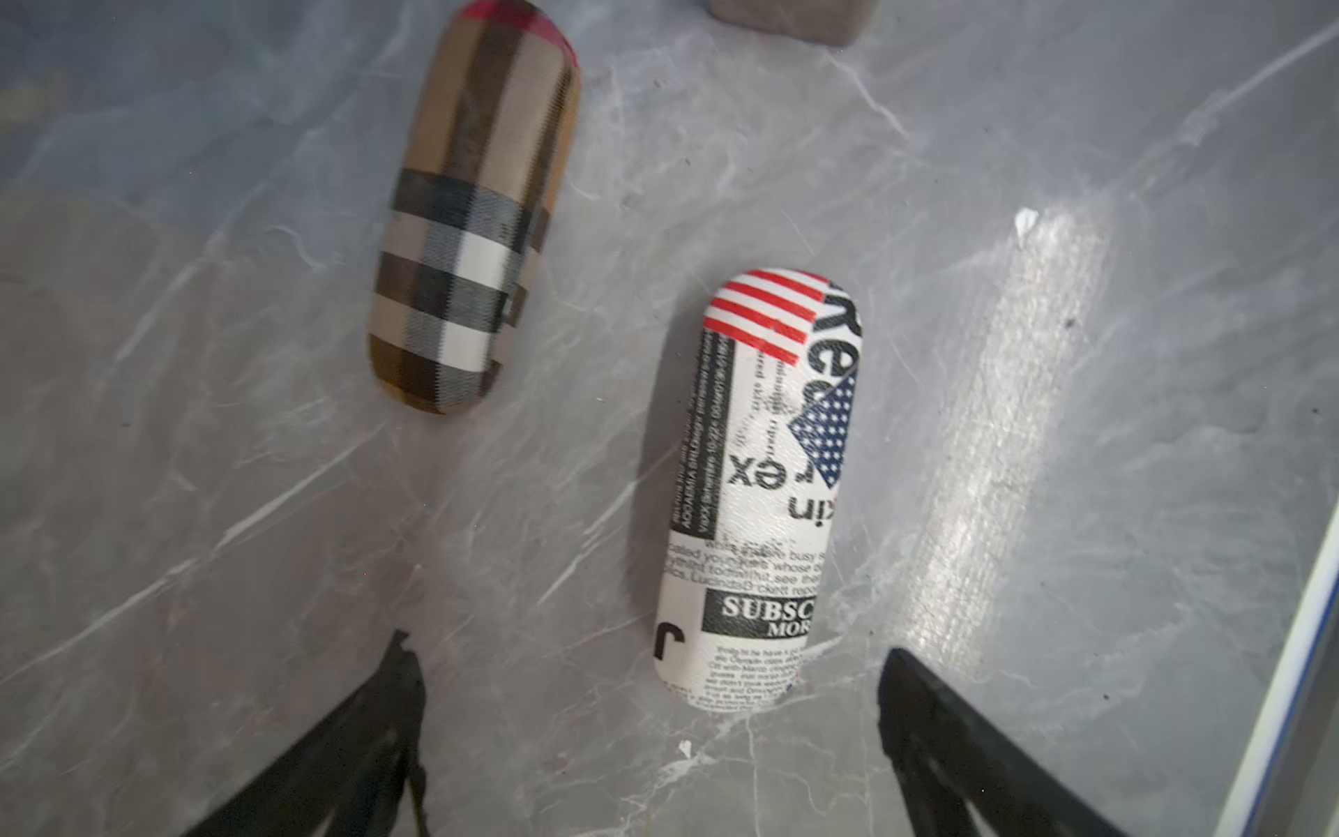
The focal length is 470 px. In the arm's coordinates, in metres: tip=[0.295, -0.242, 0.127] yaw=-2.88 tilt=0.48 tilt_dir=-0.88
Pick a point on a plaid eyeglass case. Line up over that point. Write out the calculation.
Plaid eyeglass case: pixel (495, 123)
Spot straight below the gripper: (701, 551)
Offset right in the picture ≈ -0.078 m
Offset up in the picture ≈ 0.149 m
Picture right, in the arm's axes = (cos(yaw), sin(yaw)) = (cos(-2.88), sin(-2.88)) = (-0.966, -0.259)
Picture up, in the arm's axes = (-sin(yaw), cos(yaw)) = (0.259, -0.966)
Move = offset right * picture right + offset up * picture up = -0.078 * (-0.966, -0.259) + 0.149 * (0.259, -0.966) = (0.114, -0.124) m
Target = tip + move = (0.295, -0.242) + (0.114, -0.124) = (0.409, -0.366) m
Length of the move = sqrt(0.114^2 + (-0.124)^2) = 0.168 m
Lined up before moving (within 0.02 m)? 0.168 >= 0.02, so no
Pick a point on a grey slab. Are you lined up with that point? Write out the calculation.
Grey slab: pixel (1095, 460)
Spot straight below the gripper: (701, 551)
Offset right in the picture ≈ 0.147 m
Offset up in the picture ≈ 0.029 m
Picture right, in the arm's axes = (cos(yaw), sin(yaw)) = (cos(-2.88), sin(-2.88)) = (-0.966, -0.259)
Picture up, in the arm's axes = (-sin(yaw), cos(yaw)) = (0.259, -0.966)
Move = offset right * picture right + offset up * picture up = 0.147 * (-0.966, -0.259) + 0.029 * (0.259, -0.966) = (-0.134, -0.066) m
Target = tip + move = (0.295, -0.242) + (-0.134, -0.066) = (0.161, -0.308) m
Length of the move = sqrt((-0.134)^2 + (-0.066)^2) = 0.149 m
Lined up (within 0.02 m)? 0.149 >= 0.02, so no
